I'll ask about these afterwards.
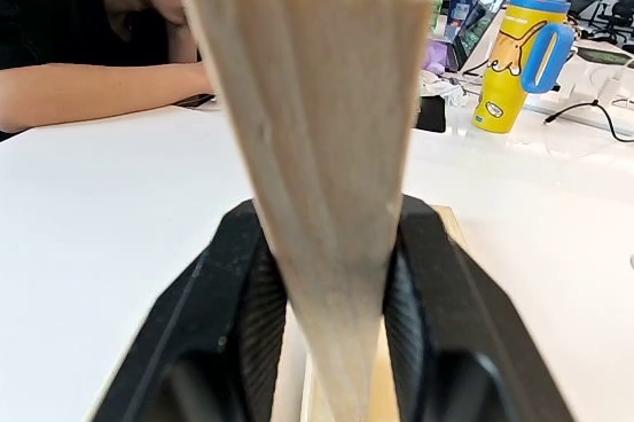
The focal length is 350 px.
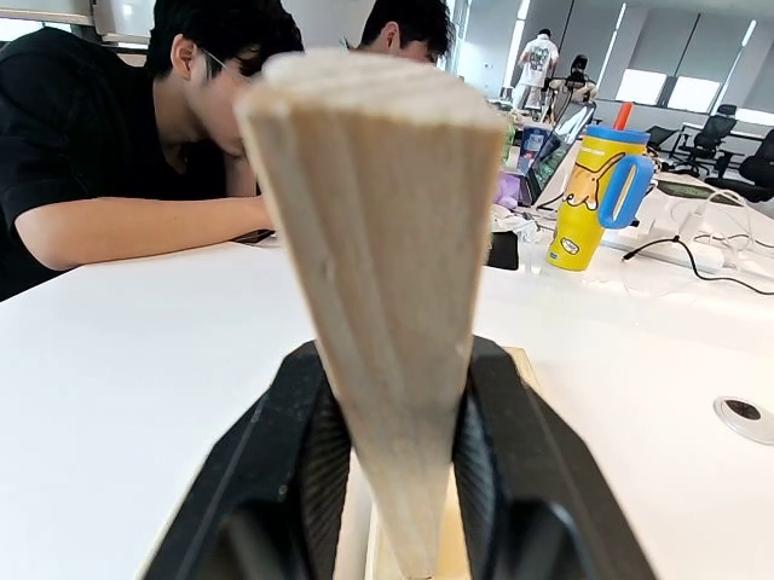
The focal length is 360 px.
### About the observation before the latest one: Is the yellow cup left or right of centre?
right

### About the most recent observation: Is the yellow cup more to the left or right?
right

